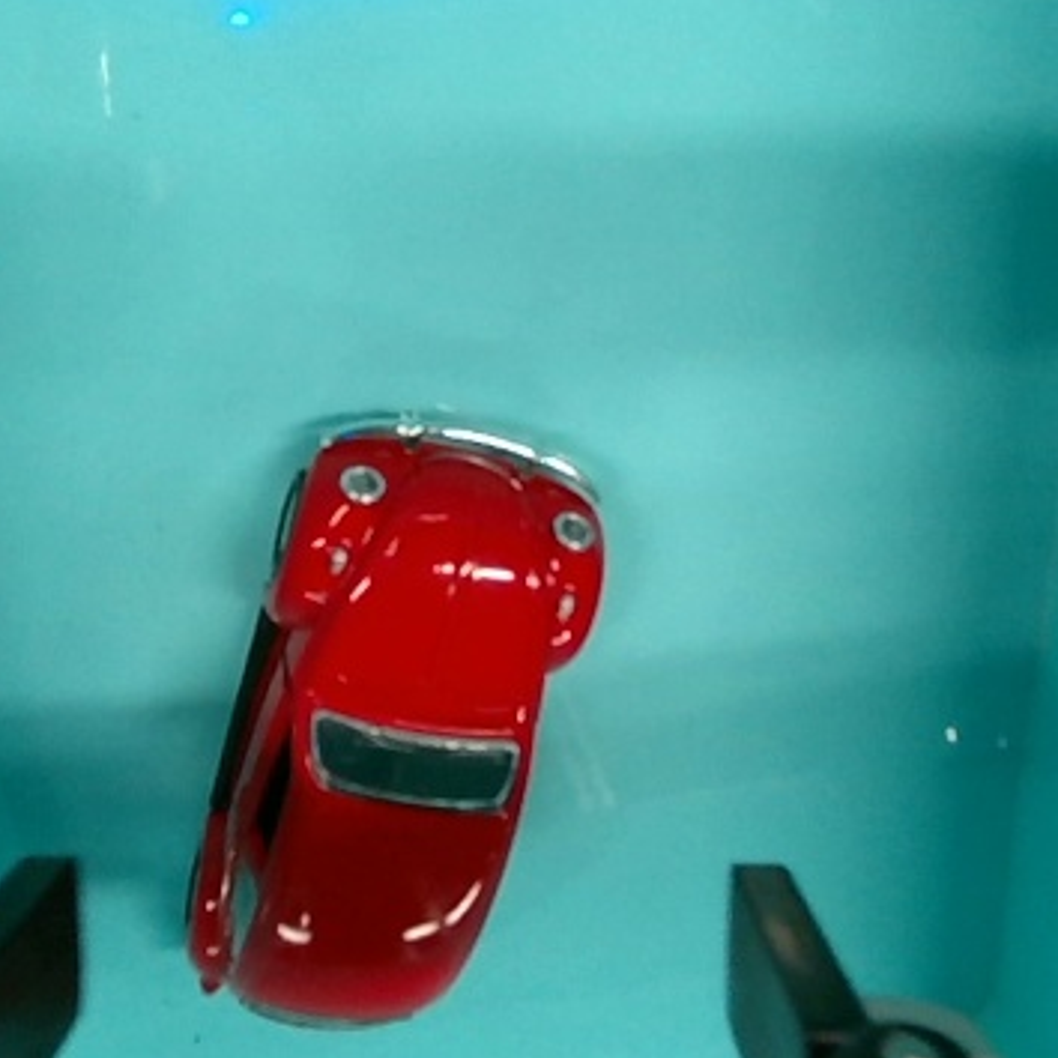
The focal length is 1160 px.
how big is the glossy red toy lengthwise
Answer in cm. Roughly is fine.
9 centimetres.
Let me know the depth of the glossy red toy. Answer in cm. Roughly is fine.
16 centimetres.
